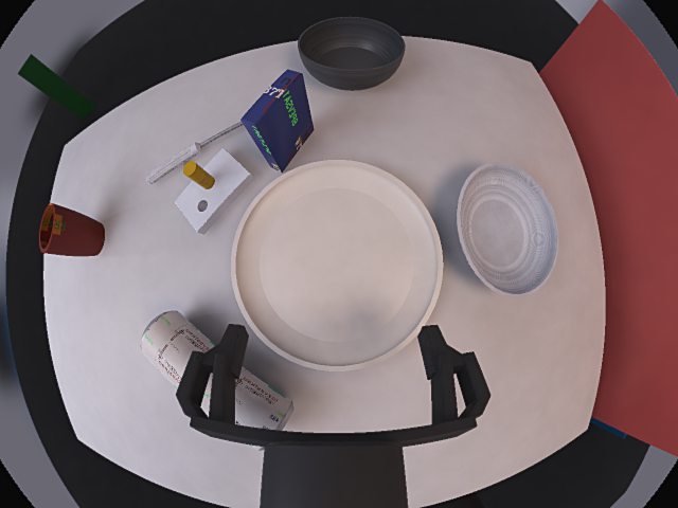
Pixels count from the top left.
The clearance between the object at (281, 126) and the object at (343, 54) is 46 mm.
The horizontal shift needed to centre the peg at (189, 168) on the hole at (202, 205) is 22 mm.
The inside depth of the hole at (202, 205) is 9 mm.
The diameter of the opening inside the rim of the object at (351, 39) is 106 mm.
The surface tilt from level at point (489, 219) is 0 deg.
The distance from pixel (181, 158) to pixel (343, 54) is 218 mm.
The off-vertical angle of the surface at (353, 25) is 6 deg.
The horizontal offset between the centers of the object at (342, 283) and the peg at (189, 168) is 138 mm.
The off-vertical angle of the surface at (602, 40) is 0 deg.
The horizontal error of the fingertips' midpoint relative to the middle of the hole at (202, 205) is 154 mm.
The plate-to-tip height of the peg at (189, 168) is 34 mm.
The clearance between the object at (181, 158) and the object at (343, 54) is 69 mm.
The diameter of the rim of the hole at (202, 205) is 11 mm.
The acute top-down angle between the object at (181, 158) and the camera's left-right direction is 24 deg.
